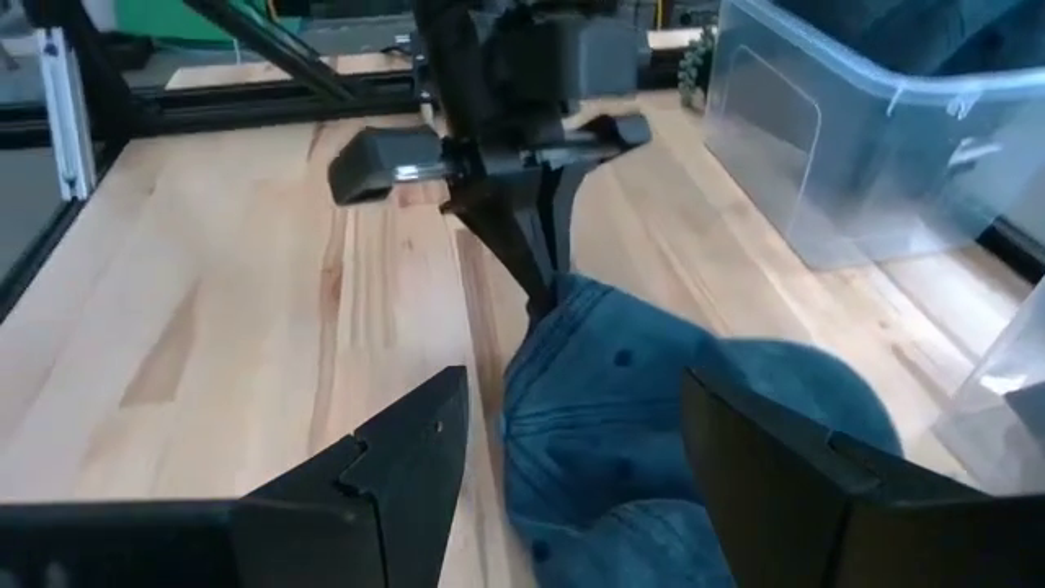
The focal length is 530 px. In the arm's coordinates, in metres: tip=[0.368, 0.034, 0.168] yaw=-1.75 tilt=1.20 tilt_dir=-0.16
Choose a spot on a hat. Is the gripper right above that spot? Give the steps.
Hat: pixel (653, 425)
Where the gripper would land: below the picture
Error right in the picture ~ 0.038 m
Error up in the picture ~ 0.068 m
Picture right, in the arm's axes = (cos(yaw), sin(yaw)) = (cos(-1.75), sin(-1.75)) = (-0.178, -0.984)
Picture up, in the arm's axes = (-sin(yaw), cos(yaw)) = (0.984, -0.178)
Move = error right * picture right + error up * picture up = 0.038 * (-0.178, -0.984) + 0.068 * (0.984, -0.178) = (0.060, -0.049) m
Target = tip + move = (0.368, 0.034) + (0.060, -0.049) = (0.428, -0.015) m
Distance to move = sqrt(0.060**2 + (-0.049)**2) = 0.077 m
Lined up (within 0.02 m)? 0.077 >= 0.02, so no
